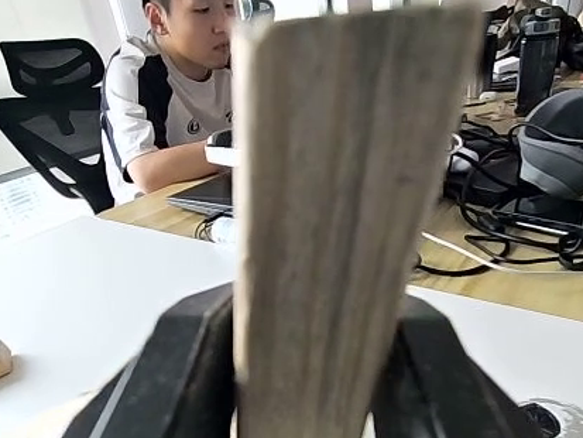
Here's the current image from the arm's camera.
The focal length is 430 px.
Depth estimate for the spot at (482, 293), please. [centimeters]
39.1 cm.
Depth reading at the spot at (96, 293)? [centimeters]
48.6 cm.
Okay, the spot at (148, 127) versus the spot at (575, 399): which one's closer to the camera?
The spot at (575, 399).
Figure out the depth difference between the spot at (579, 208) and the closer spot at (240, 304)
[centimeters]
42.6 cm.
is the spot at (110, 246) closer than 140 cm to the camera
Yes.
